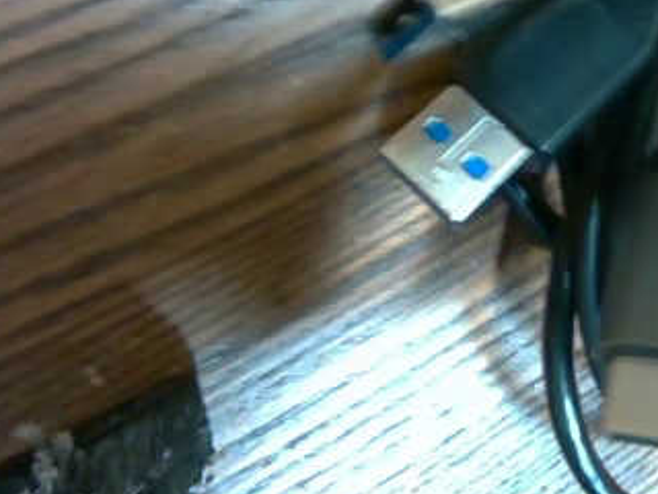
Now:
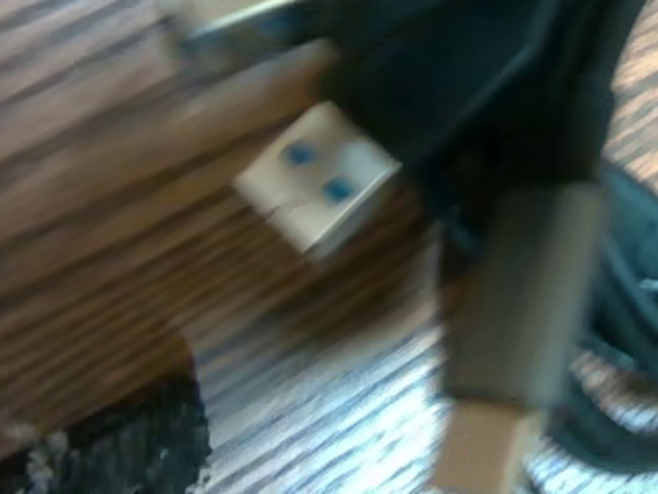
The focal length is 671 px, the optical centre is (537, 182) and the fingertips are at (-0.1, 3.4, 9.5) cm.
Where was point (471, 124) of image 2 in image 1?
[597, 113]
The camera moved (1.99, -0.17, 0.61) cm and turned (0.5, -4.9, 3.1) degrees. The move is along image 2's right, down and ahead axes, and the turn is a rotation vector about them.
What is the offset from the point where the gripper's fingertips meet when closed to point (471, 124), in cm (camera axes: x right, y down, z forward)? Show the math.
Same point in image 1: (597, 113)
Lens distortion: small
With the camera's turn undone = (597, 113) rotated by (-0.5, 4.9, -3.1) degrees = (652, 113)
Shift in x = 652 - 471 = 181 px
Pixels from centre = 652 - 537 = 115 px
Depth = (focal length * move right - pixels from centre * move ahead) / shift = (671 * 1.99 - 115 * 0.61) / 181 = (1335.29 - 70.15) / 181 = 1265.14 / 181 = 7.0 cm
Right of the camera = (x - centre x) * depth / focal length = (471 - 537) * 7.0 / 671 = -0.7 cm
Down from the camera = (y - centre y) * depth / focal length = (124 - 182) * 7.0 / 671 = -0.6 cm
From the fingertips = (right, down, depth) - fingertips = (-0.7, -0.6, 7.0) - (-0.1, 3.4, 9.5) = (-0.6, -4.0, -2.5) cm
Between the fingers? no
